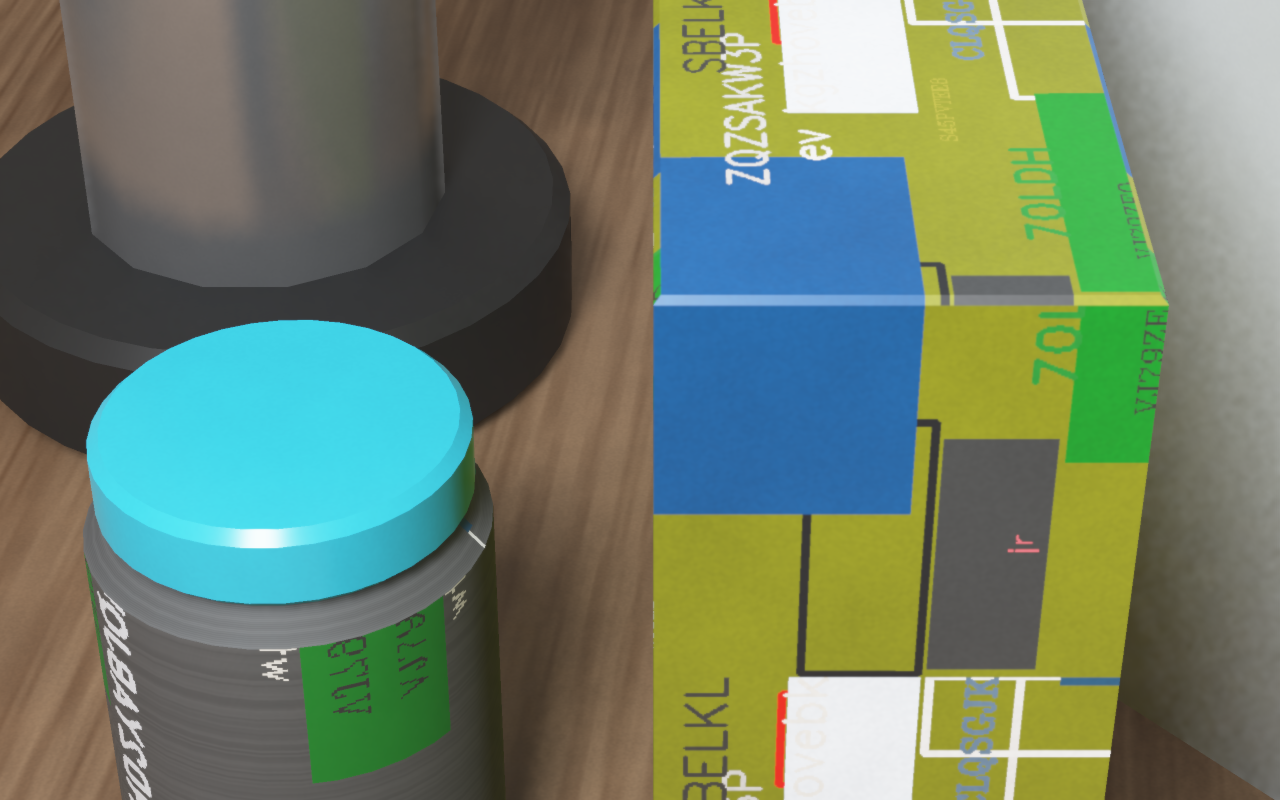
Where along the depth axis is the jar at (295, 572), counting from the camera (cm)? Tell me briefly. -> Roughly 41.7 cm from the viewpoint.
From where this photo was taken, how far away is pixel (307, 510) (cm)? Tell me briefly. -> Close to 41.8 cm.
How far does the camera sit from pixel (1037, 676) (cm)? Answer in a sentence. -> It's about 31.8 cm away.
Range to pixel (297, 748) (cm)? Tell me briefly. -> Approximately 43.4 cm.
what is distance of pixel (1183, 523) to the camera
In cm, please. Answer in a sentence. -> It's about 51.0 cm away.
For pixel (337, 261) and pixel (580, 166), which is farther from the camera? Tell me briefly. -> Pixel (580, 166), by depth.
